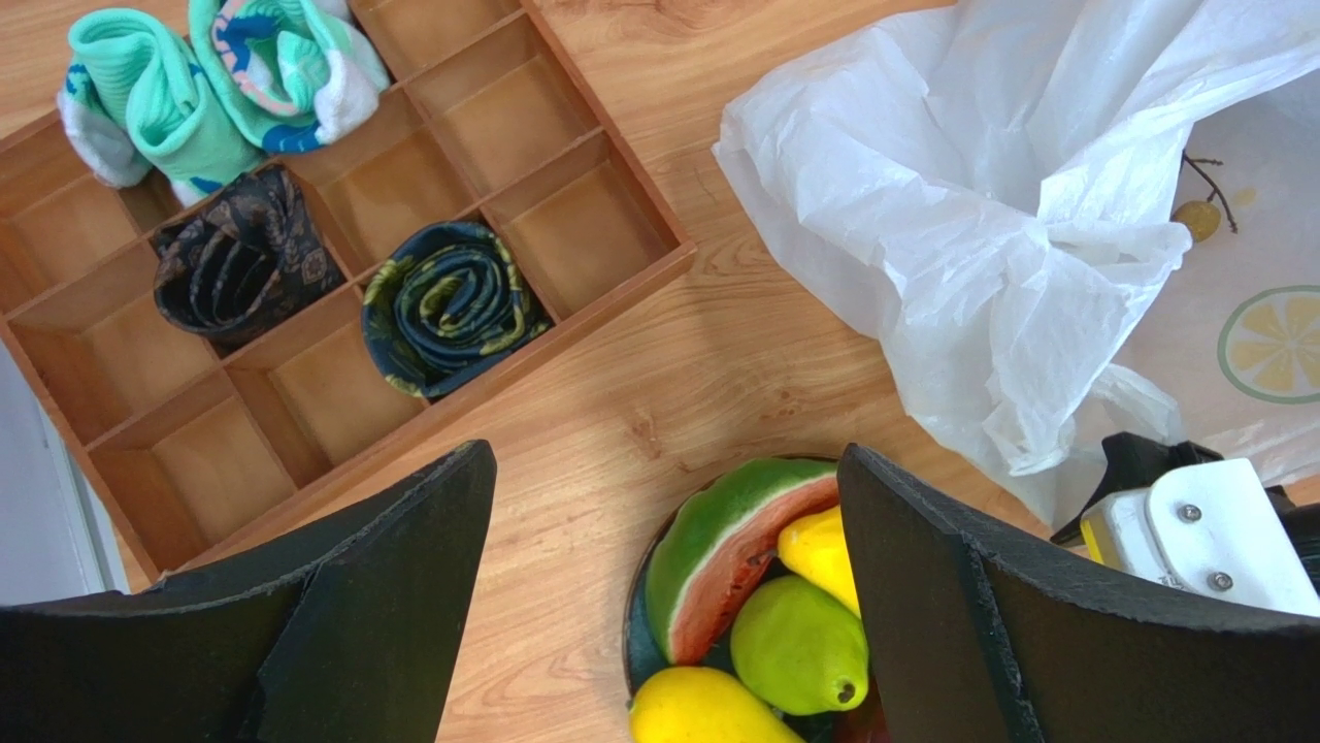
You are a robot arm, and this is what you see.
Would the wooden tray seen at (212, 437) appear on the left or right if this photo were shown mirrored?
right
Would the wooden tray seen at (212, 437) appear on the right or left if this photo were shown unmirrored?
left
